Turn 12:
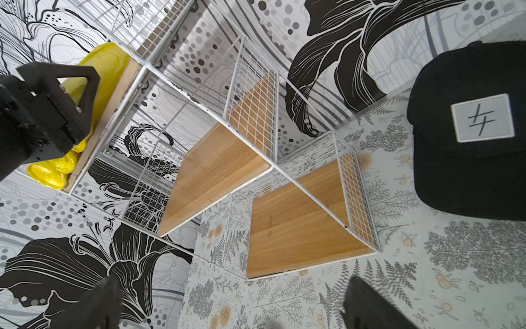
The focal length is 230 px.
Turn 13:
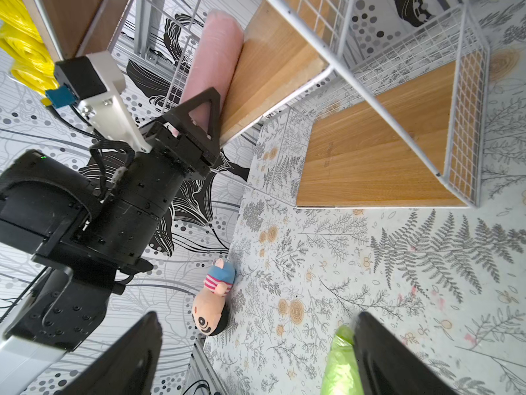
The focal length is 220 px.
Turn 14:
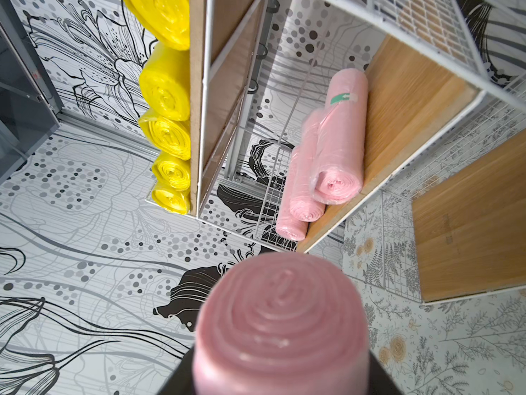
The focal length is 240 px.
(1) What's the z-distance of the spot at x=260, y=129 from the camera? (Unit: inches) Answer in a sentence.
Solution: The depth of the spot at x=260, y=129 is 24.8 inches.
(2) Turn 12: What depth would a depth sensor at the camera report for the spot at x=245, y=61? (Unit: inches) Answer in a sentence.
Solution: The range from the camera to the spot at x=245, y=61 is 20.0 inches.
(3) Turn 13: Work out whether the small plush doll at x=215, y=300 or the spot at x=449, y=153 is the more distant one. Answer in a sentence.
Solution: Of the small plush doll at x=215, y=300 and the spot at x=449, y=153, the more remote from the camera is the small plush doll at x=215, y=300.
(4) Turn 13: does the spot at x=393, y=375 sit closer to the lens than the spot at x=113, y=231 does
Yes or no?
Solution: Yes
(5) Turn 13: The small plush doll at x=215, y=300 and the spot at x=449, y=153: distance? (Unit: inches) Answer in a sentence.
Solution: From the small plush doll at x=215, y=300 to the spot at x=449, y=153 it is 21.8 inches.
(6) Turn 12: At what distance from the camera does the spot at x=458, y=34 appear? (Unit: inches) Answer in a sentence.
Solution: Along the camera's viewing axis, the spot at x=458, y=34 is 18.1 inches out.
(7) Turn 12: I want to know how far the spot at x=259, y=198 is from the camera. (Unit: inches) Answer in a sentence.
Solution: Judging by eye, the spot at x=259, y=198 is 25.3 inches from the camera.
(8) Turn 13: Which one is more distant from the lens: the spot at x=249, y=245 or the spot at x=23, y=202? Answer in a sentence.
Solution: Between the spot at x=249, y=245 and the spot at x=23, y=202, the one lying at greater depth is the spot at x=249, y=245.
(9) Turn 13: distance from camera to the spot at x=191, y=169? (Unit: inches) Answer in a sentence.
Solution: From where the picture was taken, the spot at x=191, y=169 is about 9.4 inches away.
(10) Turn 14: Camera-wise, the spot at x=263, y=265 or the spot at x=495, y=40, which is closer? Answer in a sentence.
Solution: Measured from the camera, the closer of the spot at x=263, y=265 and the spot at x=495, y=40 is the spot at x=263, y=265.
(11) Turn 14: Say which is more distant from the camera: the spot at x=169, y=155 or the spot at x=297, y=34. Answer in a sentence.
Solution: Comparing the spot at x=169, y=155 with the spot at x=297, y=34, the object at greater depth is the spot at x=297, y=34.
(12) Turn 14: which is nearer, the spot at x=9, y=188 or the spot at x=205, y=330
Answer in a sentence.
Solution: Comparing the spot at x=9, y=188 with the spot at x=205, y=330, the nearer to the camera is the spot at x=205, y=330.
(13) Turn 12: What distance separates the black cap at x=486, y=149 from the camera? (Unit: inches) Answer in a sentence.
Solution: From the lens, the black cap at x=486, y=149 is about 12.9 inches away.
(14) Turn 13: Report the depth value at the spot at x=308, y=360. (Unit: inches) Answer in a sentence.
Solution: The spot at x=308, y=360 is at a depth of 14.4 inches.
